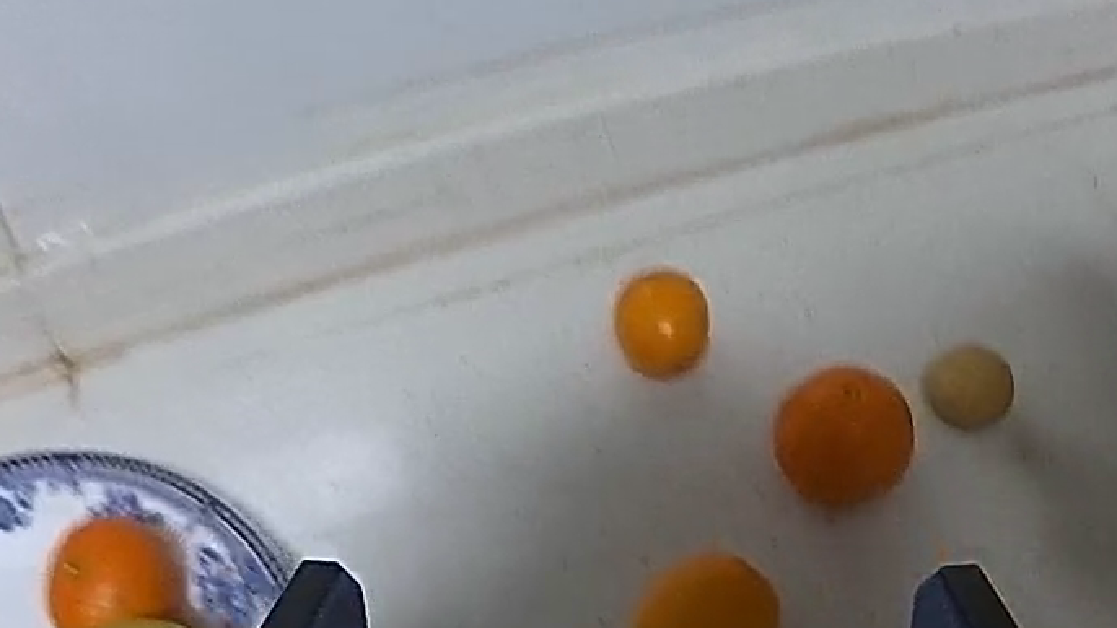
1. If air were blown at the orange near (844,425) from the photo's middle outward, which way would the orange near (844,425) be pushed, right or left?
right
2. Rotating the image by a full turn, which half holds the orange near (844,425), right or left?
right
